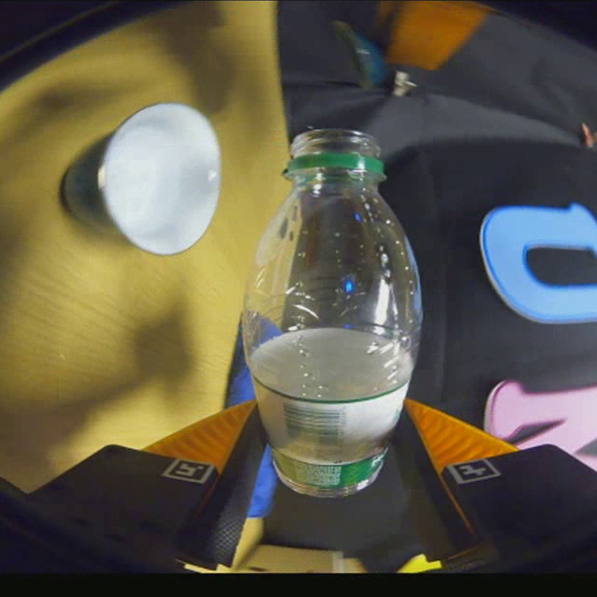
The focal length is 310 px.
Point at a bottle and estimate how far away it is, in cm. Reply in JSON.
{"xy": [330, 318], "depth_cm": 9.1}
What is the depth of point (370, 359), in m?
0.096
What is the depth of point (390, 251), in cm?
9.4
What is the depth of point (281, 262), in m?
0.094
